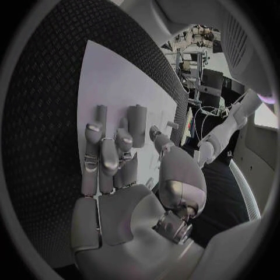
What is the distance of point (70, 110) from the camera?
2.98 inches

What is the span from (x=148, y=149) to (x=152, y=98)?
11.6 cm

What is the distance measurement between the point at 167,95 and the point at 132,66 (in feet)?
0.540

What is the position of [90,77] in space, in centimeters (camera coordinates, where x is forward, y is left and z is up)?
(7.9, 6.2, 6.5)

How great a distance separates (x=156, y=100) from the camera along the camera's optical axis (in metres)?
0.200

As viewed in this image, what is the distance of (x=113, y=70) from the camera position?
98 mm

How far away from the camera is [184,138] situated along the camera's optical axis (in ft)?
4.558

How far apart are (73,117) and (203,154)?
492 millimetres

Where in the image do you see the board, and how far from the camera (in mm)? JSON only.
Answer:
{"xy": [110, 76], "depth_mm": 99}

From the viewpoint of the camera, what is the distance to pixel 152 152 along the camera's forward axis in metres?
0.256

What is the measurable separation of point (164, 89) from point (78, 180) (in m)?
0.283

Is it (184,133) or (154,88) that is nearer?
(154,88)

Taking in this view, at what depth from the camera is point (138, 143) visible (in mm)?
143

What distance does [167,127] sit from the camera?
29.9 centimetres

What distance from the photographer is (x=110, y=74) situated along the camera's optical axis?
97mm

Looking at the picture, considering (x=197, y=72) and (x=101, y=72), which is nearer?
(x=101, y=72)

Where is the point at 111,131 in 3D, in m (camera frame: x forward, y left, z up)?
(0.126, 0.044, 0.010)
